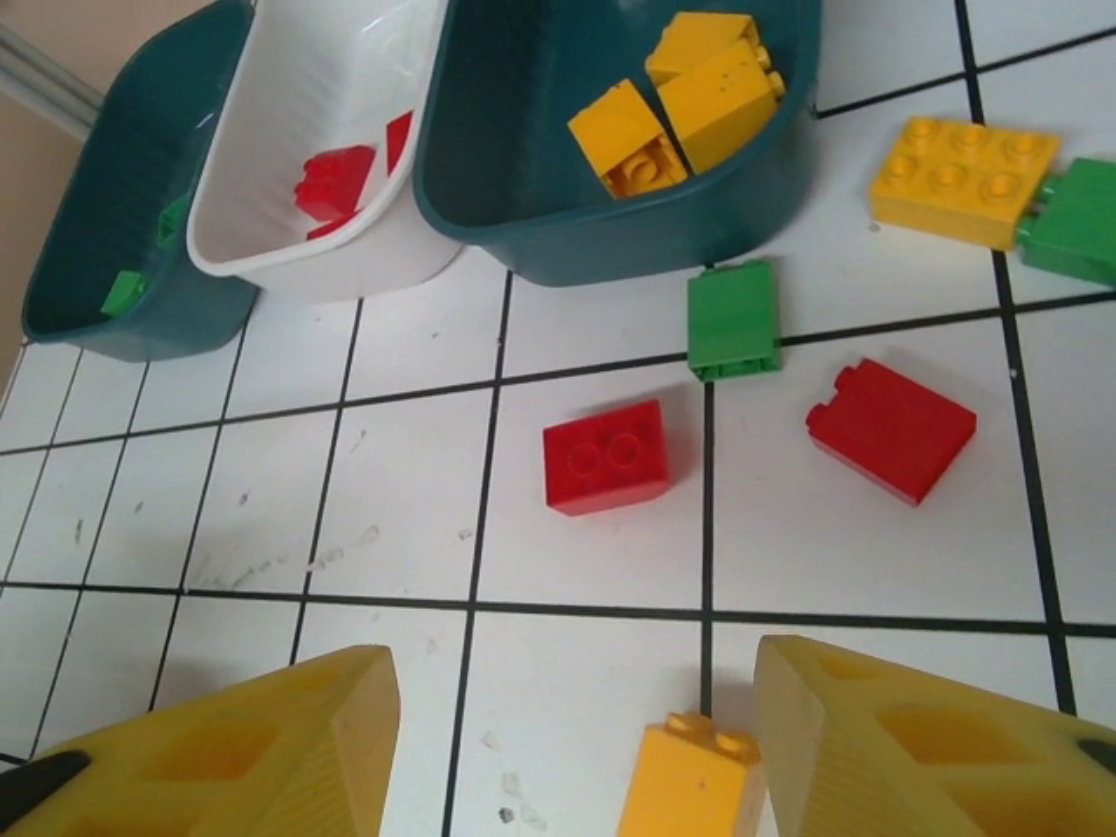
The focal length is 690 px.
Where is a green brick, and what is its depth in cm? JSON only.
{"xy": [733, 319], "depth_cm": 25.2}
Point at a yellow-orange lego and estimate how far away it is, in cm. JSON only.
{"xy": [693, 778], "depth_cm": 19.3}
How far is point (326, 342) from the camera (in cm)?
38.8
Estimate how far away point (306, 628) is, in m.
0.33
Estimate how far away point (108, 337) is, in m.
0.40
